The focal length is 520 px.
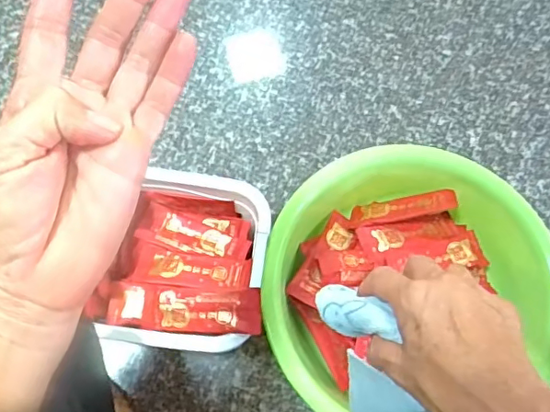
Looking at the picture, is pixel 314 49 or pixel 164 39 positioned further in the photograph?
pixel 314 49

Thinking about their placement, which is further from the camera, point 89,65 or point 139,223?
point 139,223

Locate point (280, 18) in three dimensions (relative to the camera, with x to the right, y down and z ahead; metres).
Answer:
(0.009, -0.278, 0.774)

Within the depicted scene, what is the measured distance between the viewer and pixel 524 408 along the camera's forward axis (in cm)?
24.9

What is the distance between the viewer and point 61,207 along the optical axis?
0.233 meters

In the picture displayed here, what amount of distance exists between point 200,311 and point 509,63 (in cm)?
56.6

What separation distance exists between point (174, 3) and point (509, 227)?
51.0 cm

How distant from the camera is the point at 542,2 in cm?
78.6

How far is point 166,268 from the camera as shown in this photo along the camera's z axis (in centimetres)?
59.9

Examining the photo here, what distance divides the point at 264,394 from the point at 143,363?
0.154m

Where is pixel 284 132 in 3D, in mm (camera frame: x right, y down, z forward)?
(14, -102, 730)

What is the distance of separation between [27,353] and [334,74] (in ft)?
2.010

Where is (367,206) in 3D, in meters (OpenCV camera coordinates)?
(0.118, 0.001, 0.668)

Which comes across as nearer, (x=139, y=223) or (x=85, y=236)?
(x=85, y=236)

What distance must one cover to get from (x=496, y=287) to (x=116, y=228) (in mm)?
534

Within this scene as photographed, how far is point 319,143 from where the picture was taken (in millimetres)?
728

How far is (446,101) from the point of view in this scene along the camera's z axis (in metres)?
0.744

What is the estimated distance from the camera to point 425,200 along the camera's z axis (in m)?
0.642

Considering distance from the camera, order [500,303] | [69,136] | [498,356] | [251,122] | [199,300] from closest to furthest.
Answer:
[69,136], [498,356], [500,303], [199,300], [251,122]

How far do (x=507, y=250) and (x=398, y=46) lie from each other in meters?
0.335

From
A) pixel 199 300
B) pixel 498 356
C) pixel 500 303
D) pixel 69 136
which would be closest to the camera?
pixel 69 136

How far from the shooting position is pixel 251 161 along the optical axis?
0.717 meters

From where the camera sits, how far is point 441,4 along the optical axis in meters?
0.783
